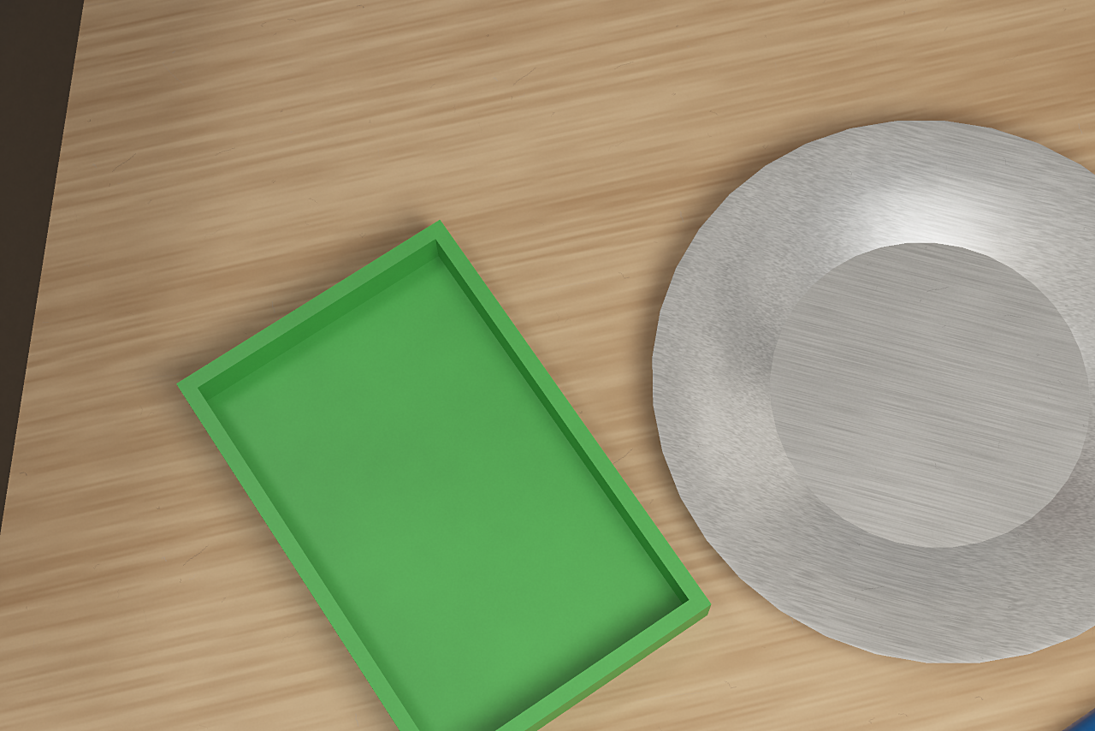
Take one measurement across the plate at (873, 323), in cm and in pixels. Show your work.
Actual span ≈ 20.3 cm
Opposite edges: (873, 125), (873, 652)
Span in the image = 652 − 125 = 527 px
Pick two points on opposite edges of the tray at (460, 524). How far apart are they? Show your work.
Actual span ≈ 17.9 cm
Opposite edges: (310, 300), (579, 702)
Span in the image = √((579 − 310)² + (702 − 300)²) = 484 px
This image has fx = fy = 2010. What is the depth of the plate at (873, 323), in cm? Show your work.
Distance = focal length × actual span ÷ span in the image = 2010 × 20.3 ÷ 527 = 77.4 cm
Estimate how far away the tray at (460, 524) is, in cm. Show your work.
Distance = focal length × actual span ÷ span in the image = 2010 × 17.9 ÷ 484 = 74.3 cm
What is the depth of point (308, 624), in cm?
73.3
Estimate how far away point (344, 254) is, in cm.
77.7
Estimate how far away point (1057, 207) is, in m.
0.765
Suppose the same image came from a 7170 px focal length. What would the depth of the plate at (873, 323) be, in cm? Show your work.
Distance = focal length × actual span ÷ span in the image = 7170 × 20.3 ÷ 527 = 276.2 cm
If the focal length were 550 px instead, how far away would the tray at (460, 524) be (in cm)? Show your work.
Distance = focal length × actual span ÷ span in the image = 550 × 17.9 ÷ 484 = 20.3 cm
